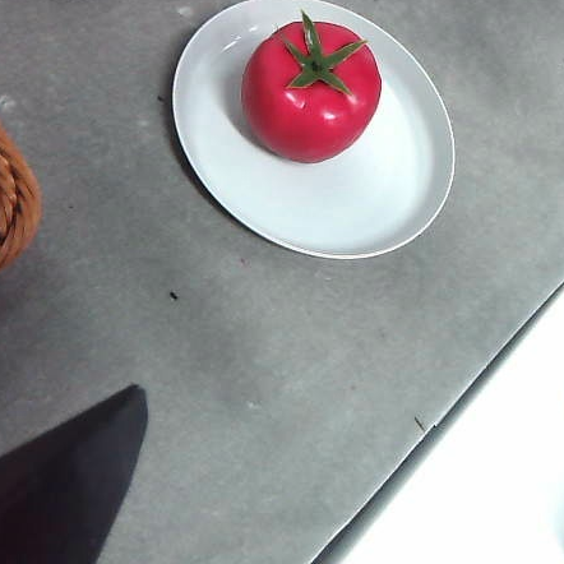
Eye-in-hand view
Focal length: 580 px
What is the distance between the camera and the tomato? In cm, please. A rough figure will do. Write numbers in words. thirty-two centimetres
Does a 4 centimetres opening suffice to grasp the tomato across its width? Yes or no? no
